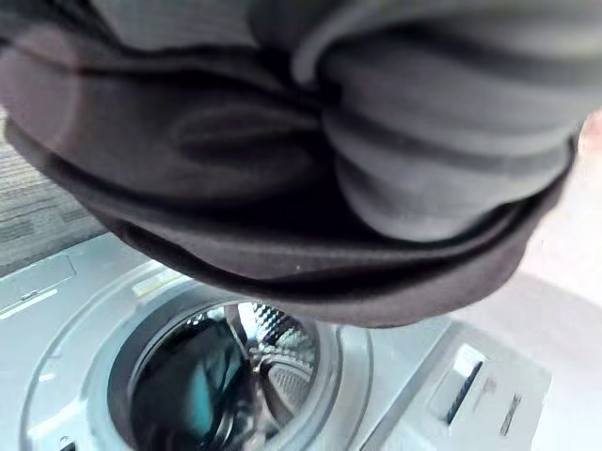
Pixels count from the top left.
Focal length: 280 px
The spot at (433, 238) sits 72 mm from the camera.
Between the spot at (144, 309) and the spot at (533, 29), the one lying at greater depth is the spot at (144, 309).
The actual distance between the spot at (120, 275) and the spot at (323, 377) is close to 372 mm.
